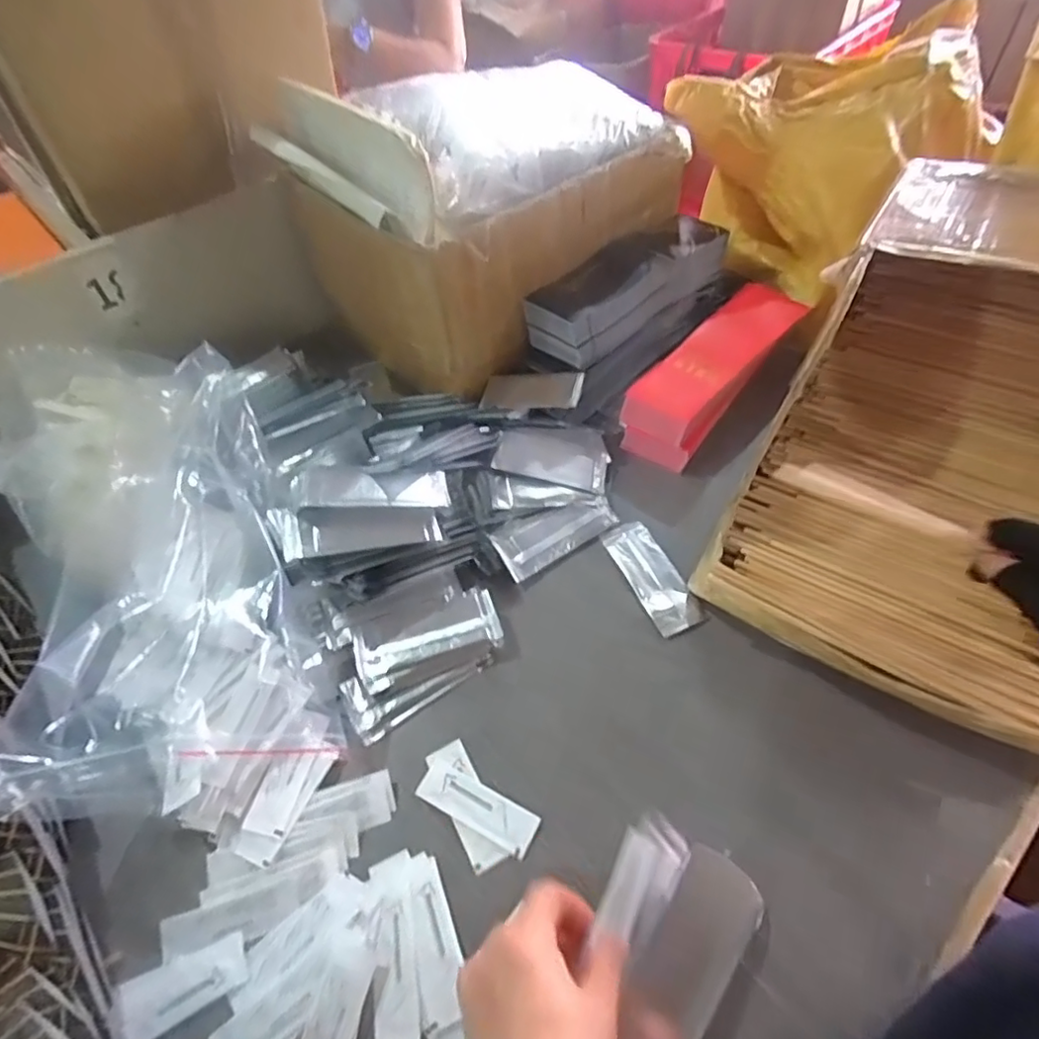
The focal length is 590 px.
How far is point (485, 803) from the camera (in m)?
0.440
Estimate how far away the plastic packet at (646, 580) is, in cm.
56.0
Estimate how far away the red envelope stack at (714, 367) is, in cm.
69.6
